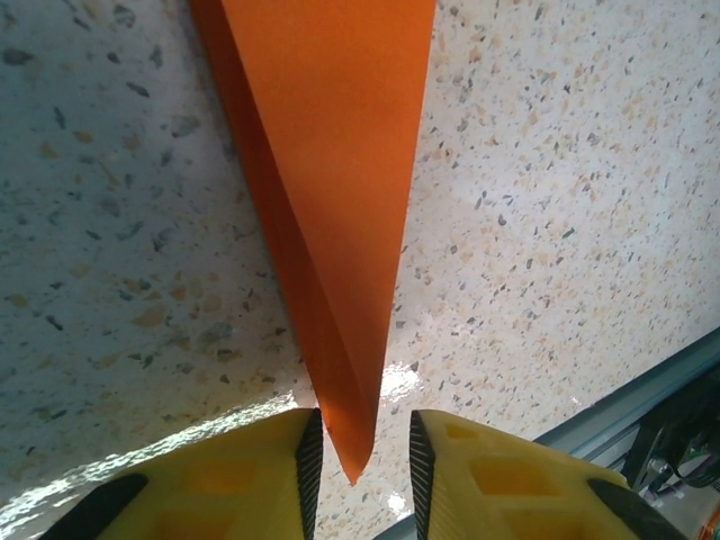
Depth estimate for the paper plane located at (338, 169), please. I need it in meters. 0.078 m
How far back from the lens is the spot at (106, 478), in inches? 3.3 in
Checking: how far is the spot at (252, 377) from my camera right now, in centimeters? 9.3 cm
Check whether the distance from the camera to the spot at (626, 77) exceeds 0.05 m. Yes
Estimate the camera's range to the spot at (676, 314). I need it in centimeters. 22.1 cm
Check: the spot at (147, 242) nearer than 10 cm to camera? Yes
